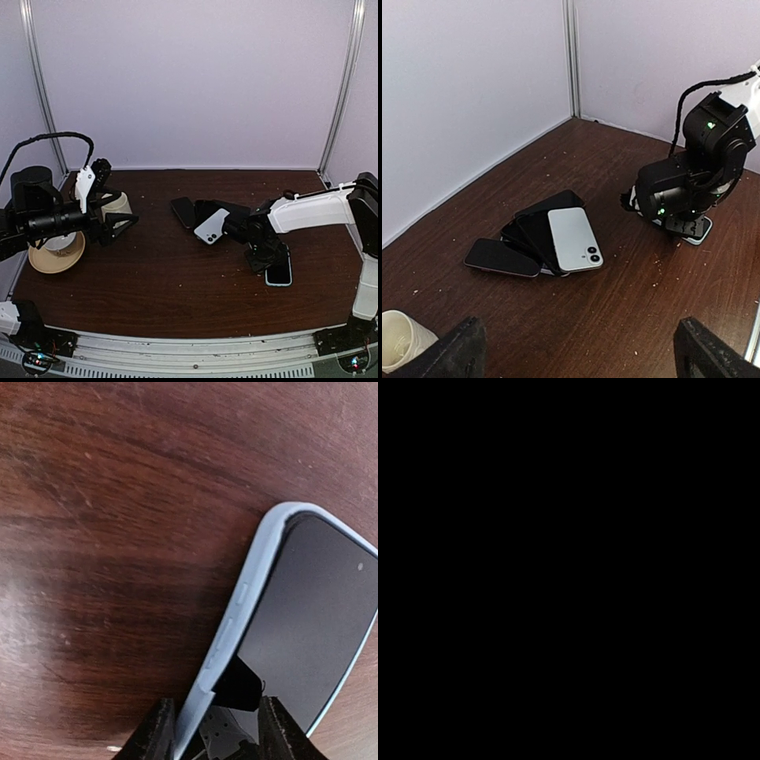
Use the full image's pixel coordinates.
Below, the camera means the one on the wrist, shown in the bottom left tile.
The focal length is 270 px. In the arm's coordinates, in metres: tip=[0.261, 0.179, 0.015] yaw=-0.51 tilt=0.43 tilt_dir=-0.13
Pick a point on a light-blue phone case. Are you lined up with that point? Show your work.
Light-blue phone case: at (266, 557)
Spot straight below the gripper: (218, 712)
Error right in the picture ~ 0.014 m
Error up in the picture ~ 0.058 m
Picture right, in the arm's axes = (cos(yaw), sin(yaw)) = (cos(-0.51), sin(-0.51)) = (0.873, -0.488)
Picture up, in the arm's axes = (-sin(yaw), cos(yaw)) = (0.488, 0.873)
Move = error right * picture right + error up * picture up = 0.014 * (0.873, -0.488) + 0.058 * (0.488, 0.873) = (0.041, 0.044) m
Target = tip + move = (0.261, 0.179) + (0.041, 0.044) = (0.302, 0.223) m
Length of the move = sqrt(0.041**2 + 0.044**2) = 0.060 m
Lined up (within 0.02 m)? 0.060 >= 0.02, so no
